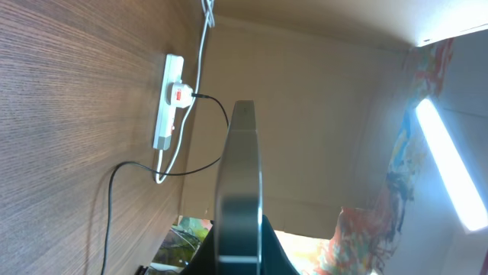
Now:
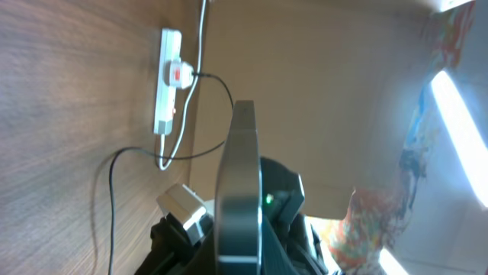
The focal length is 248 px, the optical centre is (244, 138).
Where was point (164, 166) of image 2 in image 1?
[160, 180]
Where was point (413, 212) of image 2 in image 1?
[402, 235]
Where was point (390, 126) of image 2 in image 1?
[375, 149]
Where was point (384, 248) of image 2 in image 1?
[374, 271]
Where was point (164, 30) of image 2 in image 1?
[168, 55]
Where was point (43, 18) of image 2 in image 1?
[75, 49]
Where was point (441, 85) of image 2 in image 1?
[426, 112]
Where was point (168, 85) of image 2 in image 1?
[169, 104]
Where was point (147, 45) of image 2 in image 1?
[153, 68]
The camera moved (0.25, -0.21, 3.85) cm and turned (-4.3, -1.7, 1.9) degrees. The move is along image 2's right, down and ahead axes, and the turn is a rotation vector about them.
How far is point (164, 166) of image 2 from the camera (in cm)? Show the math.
Match in image 1: (160, 180)
Lens distortion: small
Corrected for the turn = (160, 180) rotated by (4.3, 1.7, -1.9) degrees = (170, 163)
Disparity in x = 170 - 164 = 6 px, too small to triangulate
Estimated depth ≈ 58.8 cm
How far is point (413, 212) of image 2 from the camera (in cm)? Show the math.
Match in image 1: (402, 235)
Lens distortion: small
Corrected for the turn = (402, 235) rotated by (4.3, 1.7, -1.9) degrees = (411, 210)
Disparity in x = 411 - 413 = -2 px, too small to triangulate
Estimated depth ≈ 263.0 cm
